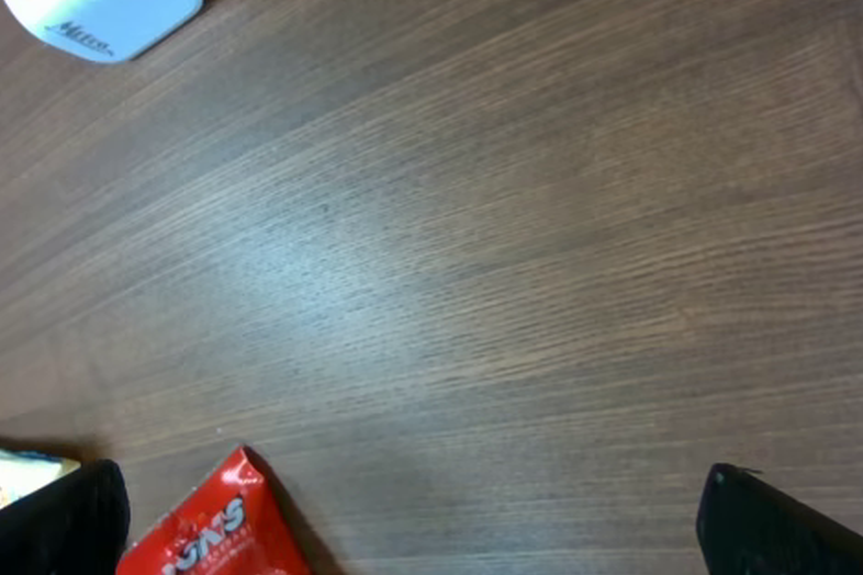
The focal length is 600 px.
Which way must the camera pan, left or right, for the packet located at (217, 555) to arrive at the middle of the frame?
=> left
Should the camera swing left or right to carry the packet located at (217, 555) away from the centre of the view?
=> right
